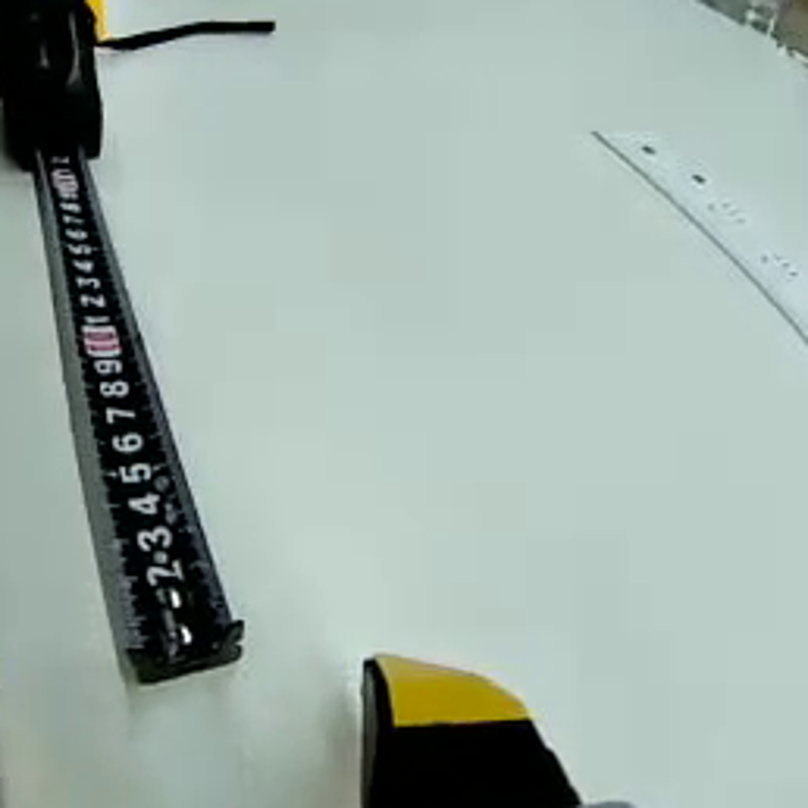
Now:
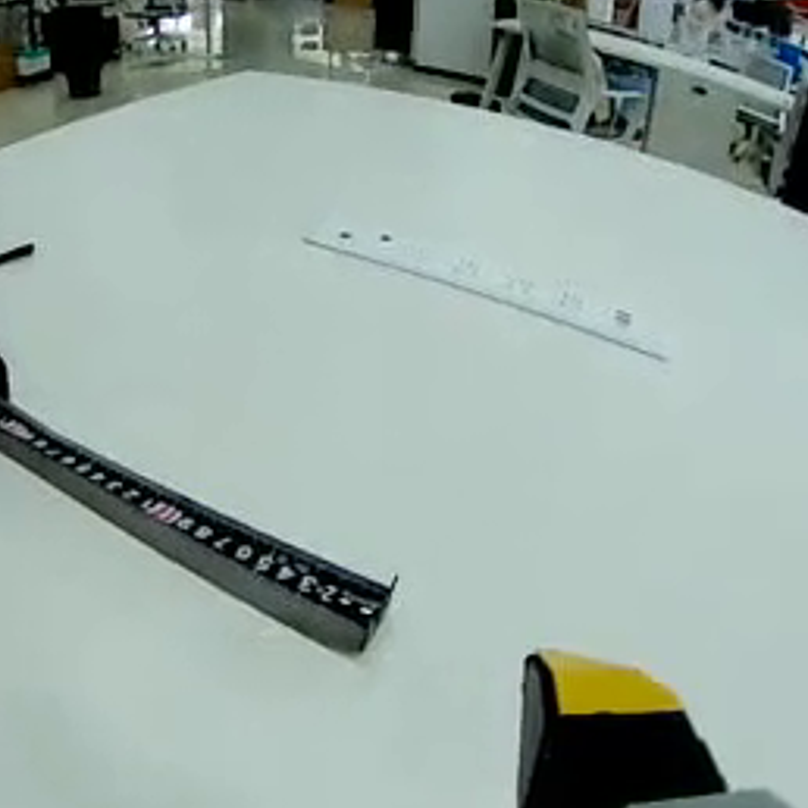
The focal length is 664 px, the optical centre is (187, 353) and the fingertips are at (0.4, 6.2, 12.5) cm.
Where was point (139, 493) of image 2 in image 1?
[103, 304]
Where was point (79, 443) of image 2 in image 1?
[110, 229]
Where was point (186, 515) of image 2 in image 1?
[123, 357]
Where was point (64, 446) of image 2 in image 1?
[91, 221]
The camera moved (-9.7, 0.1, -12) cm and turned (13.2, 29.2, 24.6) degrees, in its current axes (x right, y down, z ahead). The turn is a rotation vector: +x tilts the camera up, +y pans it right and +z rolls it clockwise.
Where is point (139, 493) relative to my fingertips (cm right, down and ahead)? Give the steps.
Same point in image 1: (103, 304)
Lens distortion: small
Corrected for the turn = (103, 304) rotated by (-13.2, -29.2, -24.6) degrees = (-277, 599)
Shift in x = -277 - 139 = -416 px
Pixels from centre = -277 - 187 = -464 px
Depth = (focal length · move right - pixels from centre · move ahead) / shift = (664 · (-9.7) - (-464) · (-12)) / (-416) = (-6440.8 - 5568) / (-416) = -12008.8 / (-416) = 28.9 cm
Right of the camera = (x - centre x) · depth / focal length = (139 - 187) · 28.9 / 664 = -2.1 cm
Down from the camera = (y - centre y) · depth / focal length = (493 - 353) · 28.9 / 664 = 6.1 cm
Offset = (right, down, depth) - fingertips = (-2.1, 6.1, 28.9) - (0.4, 6.2, 12.5) = (-2.5, -0.1, 16.4) cm
If I closed now, would that point be between the fingertips? no
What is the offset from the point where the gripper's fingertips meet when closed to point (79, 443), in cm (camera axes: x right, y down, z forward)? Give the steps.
Same point in image 1: (110, 229)
Lens distortion: small
Corrected for the turn = (110, 229) rotated by (-13.2, -29.2, -24.6) degrees = (-302, 509)
Shift in x = -302 - 79 = -381 px
Pixels from centre = -302 - 187 = -489 px
Depth = (focal length · move right - pixels from centre · move ahead) / shift = (664 · (-9.7) - (-489) · (-12)) / (-381) = (-6440.8 - 5868) / (-381) = -12308.8 / (-381) = 32.3 cm
Right of the camera = (x - centre x) · depth / focal length = (79 - 187) · 32.3 / 664 = -5.3 cm
Down from the camera = (y - centre y) · depth / focal length = (443 - 353) · 32.3 / 664 = 4.4 cm
Offset = (right, down, depth) - fingertips = (-5.3, 4.4, 32.3) - (0.4, 6.2, 12.5) = (-5.7, -1.8, 19.8) cm
If I closed now, would that point be between the fingertips? no
